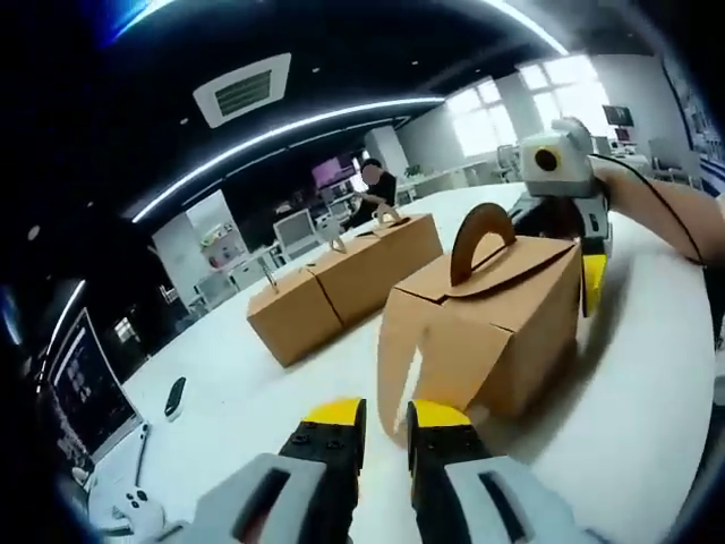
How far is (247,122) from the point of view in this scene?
226.7 centimetres

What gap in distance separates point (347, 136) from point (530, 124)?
4.066 meters

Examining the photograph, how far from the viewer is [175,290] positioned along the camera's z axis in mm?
3460

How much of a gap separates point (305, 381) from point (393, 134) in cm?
647.5

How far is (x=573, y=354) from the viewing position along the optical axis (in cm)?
13.4

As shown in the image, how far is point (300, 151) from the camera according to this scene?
4350 millimetres

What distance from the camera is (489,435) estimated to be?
0.389 ft

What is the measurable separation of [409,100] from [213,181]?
4.151 metres

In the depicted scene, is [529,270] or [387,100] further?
[387,100]

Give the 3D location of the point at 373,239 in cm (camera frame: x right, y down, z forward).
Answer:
(-1.0, -6.8, 31.7)

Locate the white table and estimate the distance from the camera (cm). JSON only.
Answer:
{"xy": [249, 385], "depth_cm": 26.6}

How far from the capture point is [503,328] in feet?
0.291

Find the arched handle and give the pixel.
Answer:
[482, 240]

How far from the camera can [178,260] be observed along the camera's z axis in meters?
3.455

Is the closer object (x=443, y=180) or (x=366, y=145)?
(x=443, y=180)

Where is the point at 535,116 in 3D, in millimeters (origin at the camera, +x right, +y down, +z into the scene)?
(2746, -3093, 2710)

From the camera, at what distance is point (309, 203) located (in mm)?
4541

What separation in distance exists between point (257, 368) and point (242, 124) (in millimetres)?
3455
